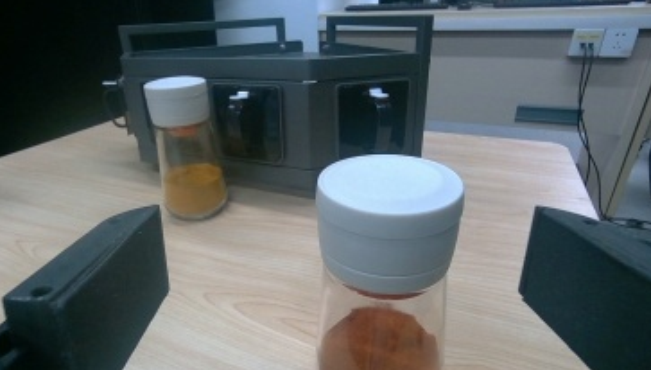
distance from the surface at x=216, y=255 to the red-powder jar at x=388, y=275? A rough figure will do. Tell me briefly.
Roughly 25 cm.

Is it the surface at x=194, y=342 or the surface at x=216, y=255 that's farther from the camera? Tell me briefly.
Farther: the surface at x=216, y=255

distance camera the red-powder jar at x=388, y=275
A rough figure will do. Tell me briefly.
About 15 cm from the camera.

